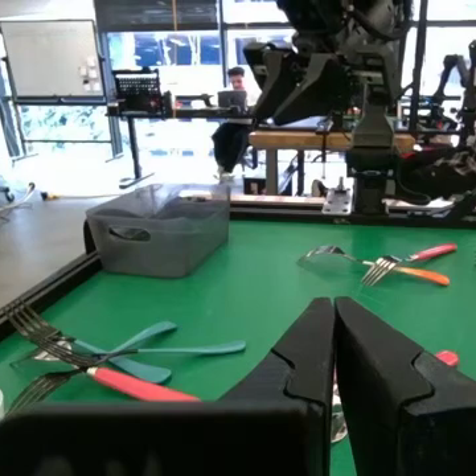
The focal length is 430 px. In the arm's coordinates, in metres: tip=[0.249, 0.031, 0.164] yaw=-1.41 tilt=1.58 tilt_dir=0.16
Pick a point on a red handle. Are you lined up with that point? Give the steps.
Red handle: pixel (131, 385)
Spot straight below the gripper: below the image
Gap right in the image ≈ -0.138 m
Gap up in the image ≈ 0.184 m
Image right, in the arm's axes = (cos(yaw), sin(yaw)) = (cos(-1.41), sin(-1.41)) = (0.160, -0.987)
Image up, in the arm's axes = (-sin(yaw), cos(yaw)) = (0.987, 0.160)
Move = gap right × image right + gap up × image up = -0.138 × (0.160, -0.987) + 0.184 × (0.987, 0.160) = (0.160, 0.166) m
Target = tip + move = (0.249, 0.031) + (0.160, 0.166) = (0.409, 0.197) m
Distance to move = √(0.160² + 0.166²) = 0.231 m
Lined up (within 0.02 m)? 0.231 ≥ 0.02, so no
